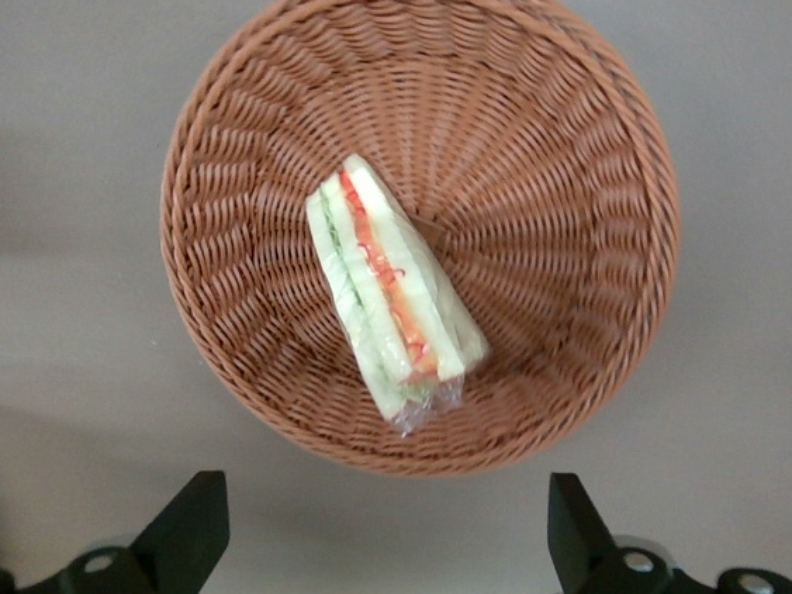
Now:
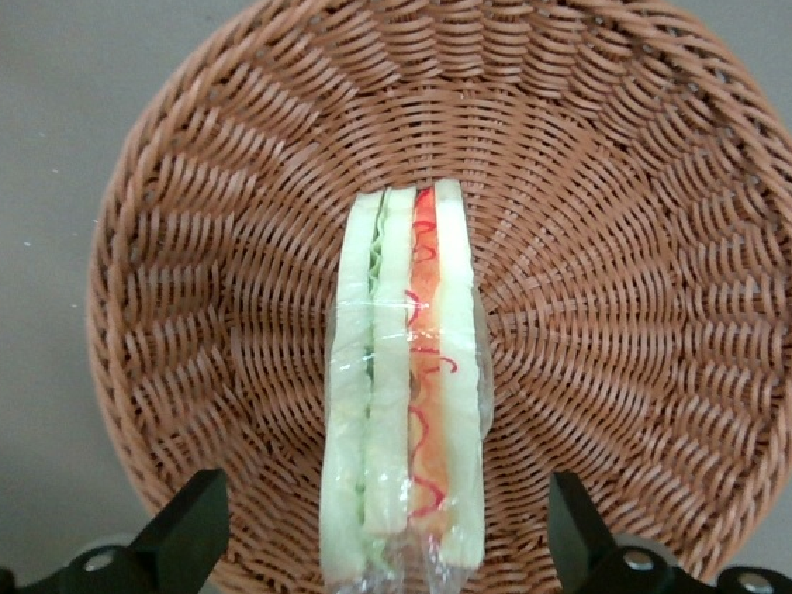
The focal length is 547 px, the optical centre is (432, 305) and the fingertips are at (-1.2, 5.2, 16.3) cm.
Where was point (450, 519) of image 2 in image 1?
[434, 355]
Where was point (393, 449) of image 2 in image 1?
[385, 336]
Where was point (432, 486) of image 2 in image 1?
[416, 343]
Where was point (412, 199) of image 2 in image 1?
[338, 182]
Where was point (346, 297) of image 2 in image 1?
[328, 267]
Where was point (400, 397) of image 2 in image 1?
[380, 306]
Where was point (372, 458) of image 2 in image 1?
[377, 346]
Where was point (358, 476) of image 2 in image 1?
[376, 361]
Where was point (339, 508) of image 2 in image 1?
[374, 381]
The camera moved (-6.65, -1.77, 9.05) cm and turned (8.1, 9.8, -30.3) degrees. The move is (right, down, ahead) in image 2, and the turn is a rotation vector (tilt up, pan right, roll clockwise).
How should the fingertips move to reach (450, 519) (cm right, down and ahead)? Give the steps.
Same point in image 1: (434, 355)
Lens distortion: small
Without the rotation = (434, 355) rotated by (-8.1, -9.8, 30.3) degrees = (295, 402)
Disparity in x = 295 - 450 = -155 px
Pixels from centre = 295 - 432 = -137 px
Depth = (focal length * move right - pixels from centre * move ahead) / disparity = (547 * (-6.65) - (-137) * 9.05) / (-155) = (-3637.55 - (-1239.85)) / (-155) = -2397.7 / (-155) = 15.5 cm
Right of the camera = (x - centre x) * depth / focal length = (450 - 432) * 15.5 / 547 = 0.5 cm
Down from the camera = (y - centre y) * depth / focal length = (519 - 305) * 15.5 / 547 = 6.1 cm
From the fingertips = (right, down, depth) - fingertips = (0.5, 6.1, 15.5) - (-1.2, 5.2, 16.3) = (1.7, 0.9, -0.8) cm
Between the fingers? yes
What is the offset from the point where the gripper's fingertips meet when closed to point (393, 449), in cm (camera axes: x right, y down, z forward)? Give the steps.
Same point in image 1: (385, 336)
Lens distortion: small
Without the rotation = (385, 336) rotated by (-8.1, -9.8, 30.3) degrees = (261, 359)
Disparity in x = 261 - 393 = -132 px
Pixels from centre = 261 - 432 = -171 px
Depth = (focal length * move right - pixels from centre * move ahead) / disparity = (547 * (-6.65) - (-171) * 9.05) / (-132) = (-3637.55 - (-1547.55)) / (-132) = -2090 / (-132) = 15.8 cm
Right of the camera = (x - centre x) * depth / focal length = (393 - 432) * 15.8 / 547 = -1.1 cm
Down from the camera = (y - centre y) * depth / focal length = (449 - 305) * 15.8 / 547 = 4.2 cm
From the fingertips = (right, down, depth) - fingertips = (-1.1, 4.2, 15.8) - (-1.2, 5.2, 16.3) = (0.1, -1.0, -0.5) cm
Between the fingers? maybe
